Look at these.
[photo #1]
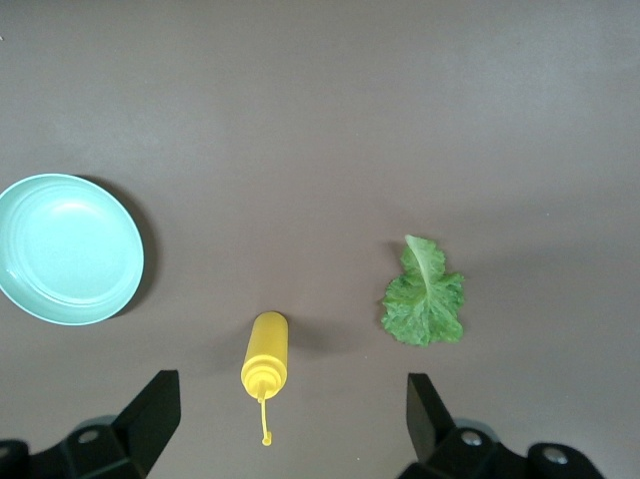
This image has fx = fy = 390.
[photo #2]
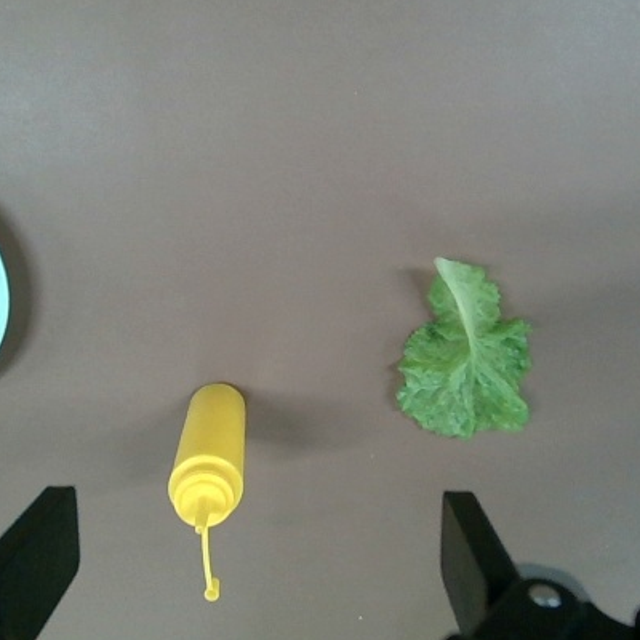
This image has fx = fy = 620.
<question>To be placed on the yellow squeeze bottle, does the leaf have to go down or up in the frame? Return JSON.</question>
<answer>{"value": "down"}</answer>
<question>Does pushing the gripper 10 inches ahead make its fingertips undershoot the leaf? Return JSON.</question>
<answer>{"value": true}</answer>
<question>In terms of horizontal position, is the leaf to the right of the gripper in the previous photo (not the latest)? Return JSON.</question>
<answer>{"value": true}</answer>
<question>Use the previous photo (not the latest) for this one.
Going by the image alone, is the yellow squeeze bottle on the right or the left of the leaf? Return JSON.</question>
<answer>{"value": "left"}</answer>
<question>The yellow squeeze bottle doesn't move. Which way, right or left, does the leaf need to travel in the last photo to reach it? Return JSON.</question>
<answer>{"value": "left"}</answer>
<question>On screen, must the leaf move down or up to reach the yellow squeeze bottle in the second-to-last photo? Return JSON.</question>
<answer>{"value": "down"}</answer>
